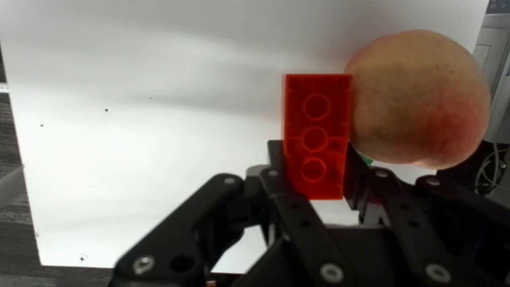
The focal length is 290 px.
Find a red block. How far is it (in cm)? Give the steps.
Location: (314, 123)
Edges: (317, 74), (317, 200)
Size in the image = 200 - 74 = 126 px
Actual size ≈ 6.2 cm
Distance = focal length * actual size / size in the image = 290 * 6.2 / 126 = 14.3 cm
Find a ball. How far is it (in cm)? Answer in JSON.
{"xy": [418, 99], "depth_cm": 13.1}
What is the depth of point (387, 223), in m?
0.091
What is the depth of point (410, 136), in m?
0.133
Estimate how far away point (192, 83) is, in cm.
19.0
